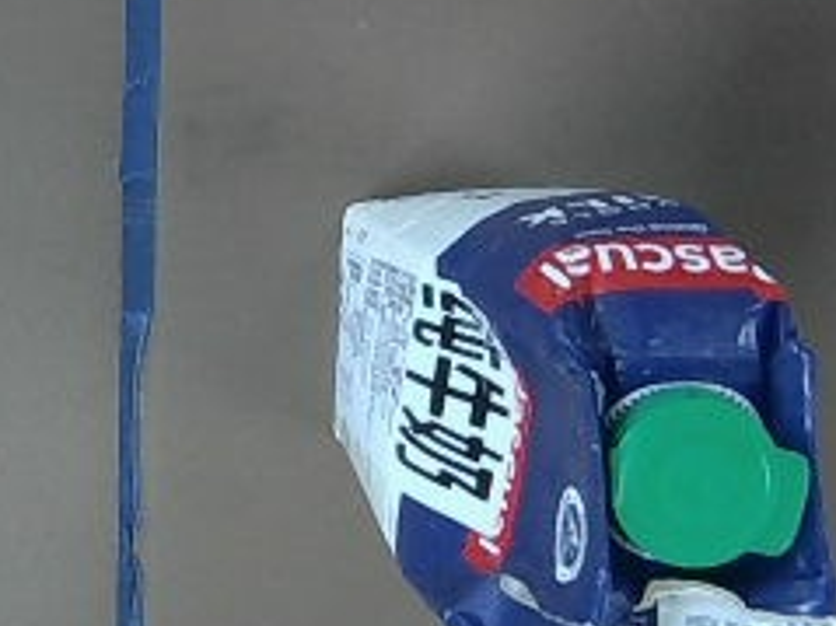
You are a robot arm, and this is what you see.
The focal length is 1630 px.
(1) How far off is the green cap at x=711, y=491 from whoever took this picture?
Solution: 28.7 centimetres
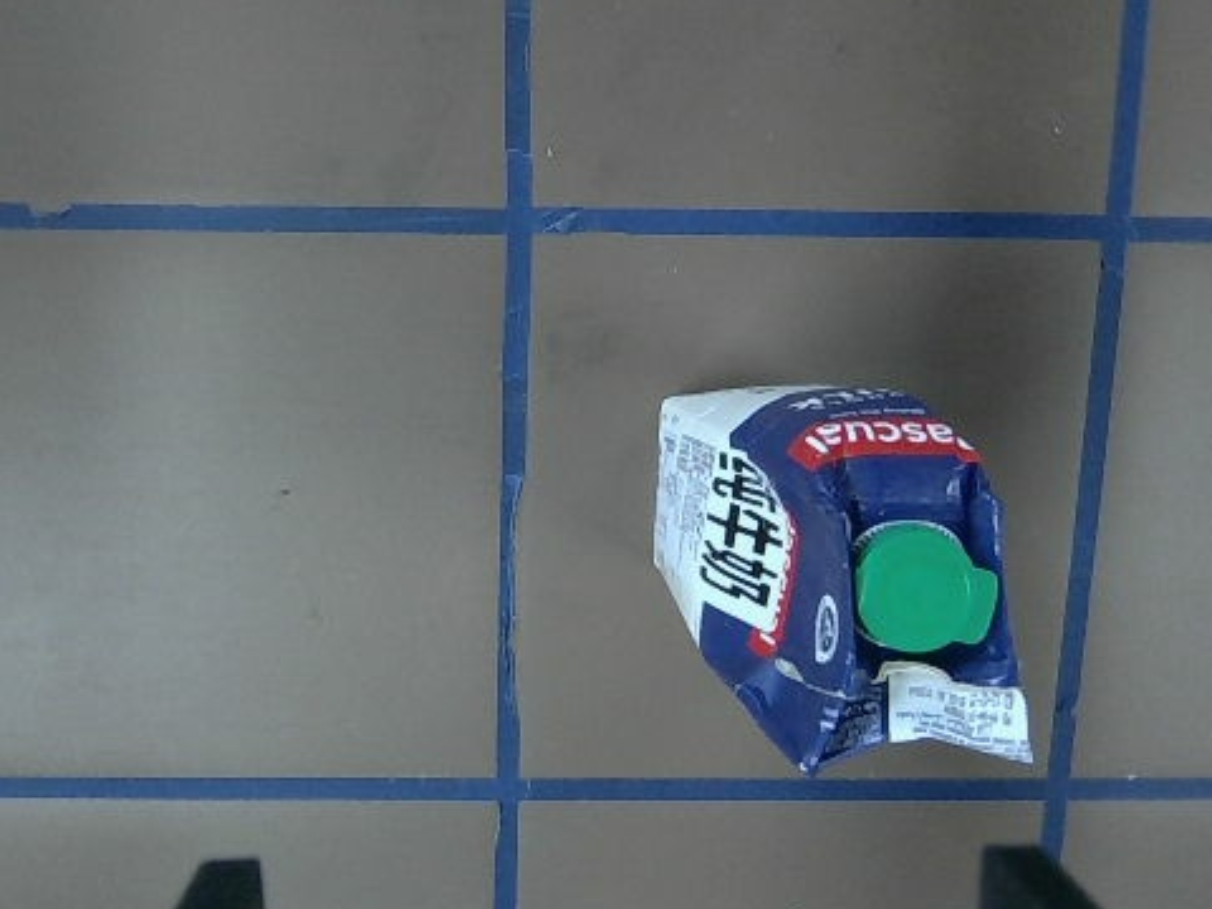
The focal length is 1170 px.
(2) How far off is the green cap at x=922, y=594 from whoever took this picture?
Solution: 29.0 centimetres
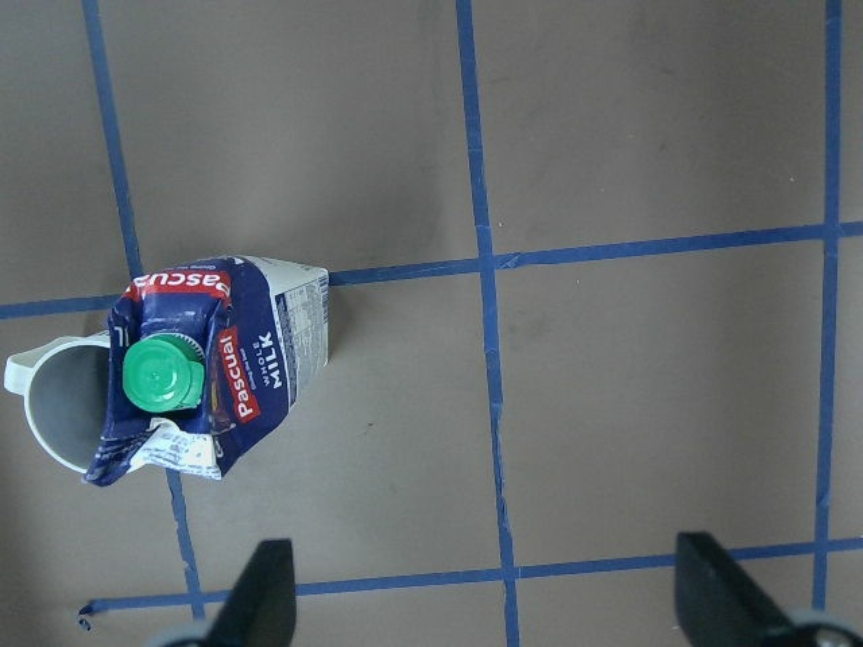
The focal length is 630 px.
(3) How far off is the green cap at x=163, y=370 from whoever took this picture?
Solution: 25.1 centimetres
